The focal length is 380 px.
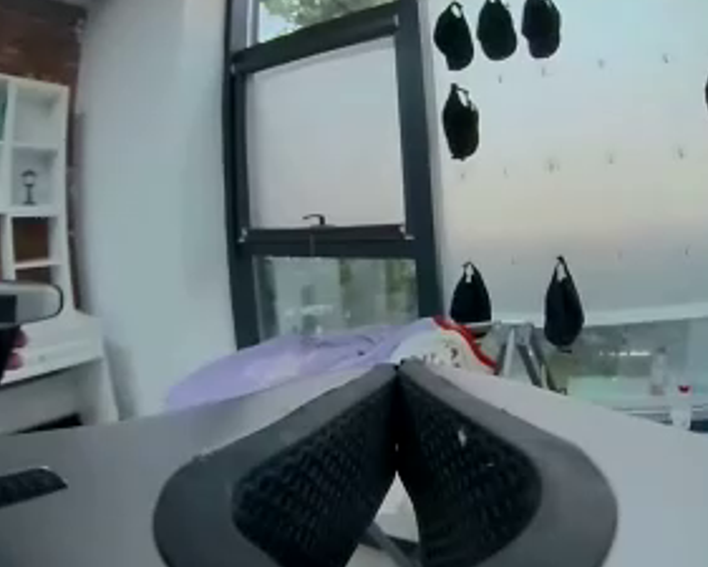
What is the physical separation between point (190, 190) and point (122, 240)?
21.41 inches

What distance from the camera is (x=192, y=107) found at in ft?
4.805

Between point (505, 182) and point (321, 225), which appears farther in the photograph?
point (321, 225)

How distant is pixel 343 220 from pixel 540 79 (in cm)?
88.5

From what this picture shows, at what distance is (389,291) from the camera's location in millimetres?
1474

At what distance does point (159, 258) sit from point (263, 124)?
73.9 centimetres

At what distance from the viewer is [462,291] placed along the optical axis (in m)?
1.287

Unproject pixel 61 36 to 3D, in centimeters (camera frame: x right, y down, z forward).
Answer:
(-186.0, -135.9, 173.9)

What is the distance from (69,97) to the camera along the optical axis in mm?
1896

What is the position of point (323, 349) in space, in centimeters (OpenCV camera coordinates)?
(-7.6, 16.4, 98.2)

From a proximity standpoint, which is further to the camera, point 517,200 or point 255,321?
point 255,321

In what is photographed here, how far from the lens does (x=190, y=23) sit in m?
1.358

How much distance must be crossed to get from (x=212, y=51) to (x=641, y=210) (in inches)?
72.68

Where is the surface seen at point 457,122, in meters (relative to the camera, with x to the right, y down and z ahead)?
(0.350, -0.540, 1.179)

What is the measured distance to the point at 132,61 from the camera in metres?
1.555

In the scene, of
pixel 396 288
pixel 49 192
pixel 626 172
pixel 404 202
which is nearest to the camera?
pixel 626 172

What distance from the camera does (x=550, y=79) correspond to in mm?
1005

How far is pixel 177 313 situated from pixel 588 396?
62.86 inches

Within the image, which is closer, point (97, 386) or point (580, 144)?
point (580, 144)

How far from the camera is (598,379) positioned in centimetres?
116.1

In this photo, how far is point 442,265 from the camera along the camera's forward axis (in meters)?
1.305

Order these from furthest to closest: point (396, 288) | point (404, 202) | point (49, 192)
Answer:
point (49, 192), point (396, 288), point (404, 202)

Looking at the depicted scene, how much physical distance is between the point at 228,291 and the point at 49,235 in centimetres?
110.3
